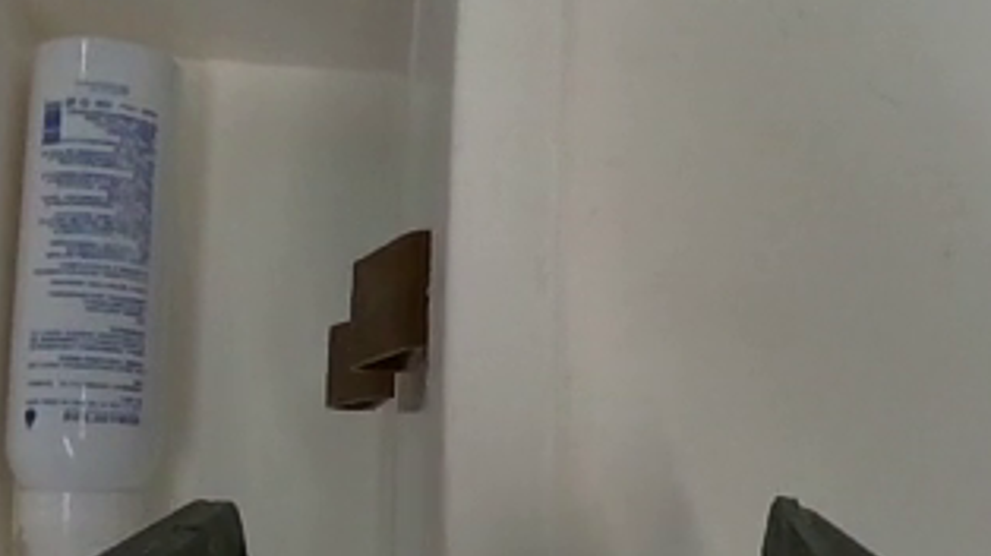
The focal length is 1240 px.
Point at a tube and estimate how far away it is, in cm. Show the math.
Position in the image: (93, 298)
Edges: (15, 308), (160, 315)
Size in pixels = sqrt((160 - 15)**2 + (315 - 308)**2) = 145 px
Real size ~ 3.9 cm
Depth = focal length * real size / size in pixels = 1240 * 3.9 / 145 = 33.4 cm
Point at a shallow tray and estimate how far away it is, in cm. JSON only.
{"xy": [961, 90], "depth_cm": 19.6}
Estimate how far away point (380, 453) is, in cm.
41.0
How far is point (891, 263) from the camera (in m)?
0.191
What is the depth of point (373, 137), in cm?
42.1
